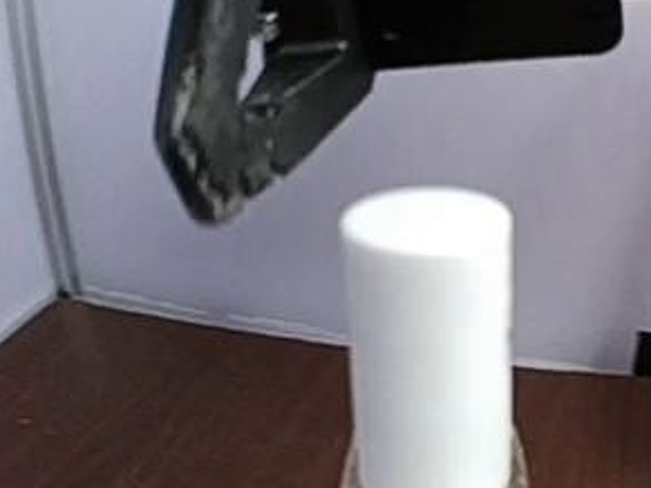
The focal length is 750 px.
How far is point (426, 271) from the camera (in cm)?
6.3
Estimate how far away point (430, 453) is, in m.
0.068
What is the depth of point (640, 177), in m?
0.692
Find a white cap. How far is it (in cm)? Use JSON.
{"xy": [426, 249], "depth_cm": 6.4}
